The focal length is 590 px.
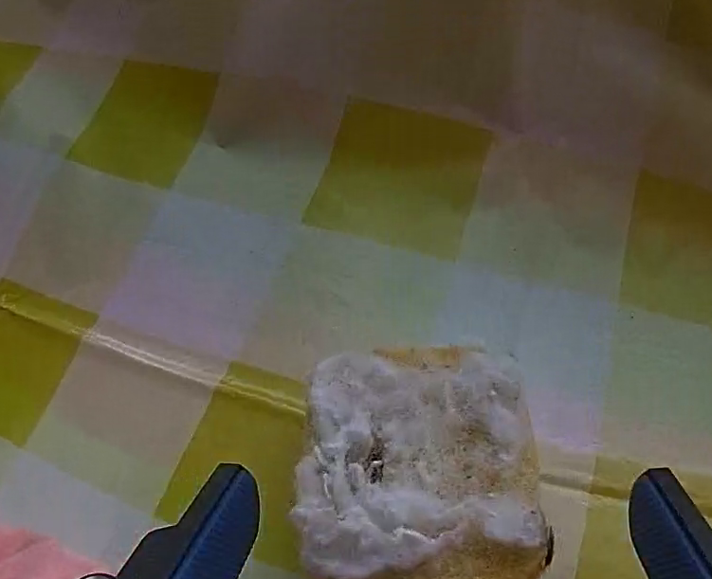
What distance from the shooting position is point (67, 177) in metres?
0.219

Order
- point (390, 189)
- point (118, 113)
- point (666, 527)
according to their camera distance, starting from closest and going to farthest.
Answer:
point (666, 527) < point (390, 189) < point (118, 113)

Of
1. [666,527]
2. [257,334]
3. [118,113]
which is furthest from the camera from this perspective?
[118,113]

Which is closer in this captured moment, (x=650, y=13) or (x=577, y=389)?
(x=577, y=389)

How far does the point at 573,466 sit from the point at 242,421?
0.093 meters

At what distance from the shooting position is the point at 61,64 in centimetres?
24.0

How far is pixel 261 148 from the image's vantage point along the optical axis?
0.219 metres

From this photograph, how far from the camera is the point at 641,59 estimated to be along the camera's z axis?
188 millimetres

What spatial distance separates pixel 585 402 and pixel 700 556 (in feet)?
0.271

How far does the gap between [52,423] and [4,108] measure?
160mm

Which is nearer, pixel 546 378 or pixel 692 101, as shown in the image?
pixel 546 378

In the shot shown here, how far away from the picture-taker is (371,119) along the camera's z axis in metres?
0.213

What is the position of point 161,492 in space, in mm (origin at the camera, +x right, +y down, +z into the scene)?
(-55, 55, 149)

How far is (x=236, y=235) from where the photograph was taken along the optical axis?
20.2 centimetres

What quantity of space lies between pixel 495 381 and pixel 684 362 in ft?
0.243

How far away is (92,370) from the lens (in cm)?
17.7

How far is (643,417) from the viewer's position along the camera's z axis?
15.0 centimetres

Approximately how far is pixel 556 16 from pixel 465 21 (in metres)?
0.034

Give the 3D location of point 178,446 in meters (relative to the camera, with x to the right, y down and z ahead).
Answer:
(-0.052, 0.044, 0.158)

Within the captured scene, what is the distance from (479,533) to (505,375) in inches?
1.54

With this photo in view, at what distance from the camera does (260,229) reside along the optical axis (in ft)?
0.666

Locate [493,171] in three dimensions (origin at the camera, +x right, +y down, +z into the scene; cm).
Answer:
(4.9, -4.3, 20.3)

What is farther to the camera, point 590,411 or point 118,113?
point 118,113
